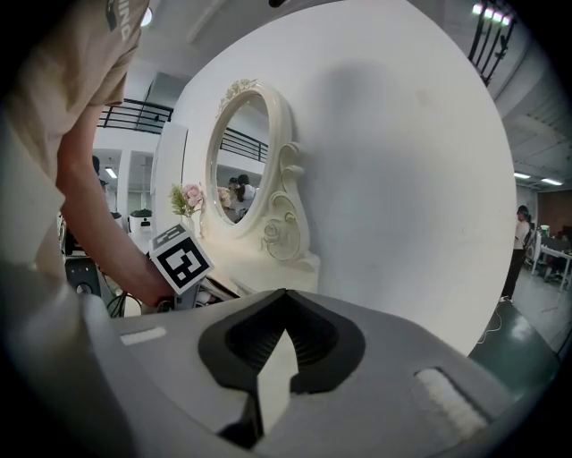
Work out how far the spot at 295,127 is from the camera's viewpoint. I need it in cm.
About 33.2 cm
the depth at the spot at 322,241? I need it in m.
About 0.326 m
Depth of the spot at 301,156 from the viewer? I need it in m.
About 0.304 m
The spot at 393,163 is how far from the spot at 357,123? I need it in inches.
About 4.8 in
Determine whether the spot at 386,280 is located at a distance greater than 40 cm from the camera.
No
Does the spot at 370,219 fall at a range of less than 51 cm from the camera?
Yes
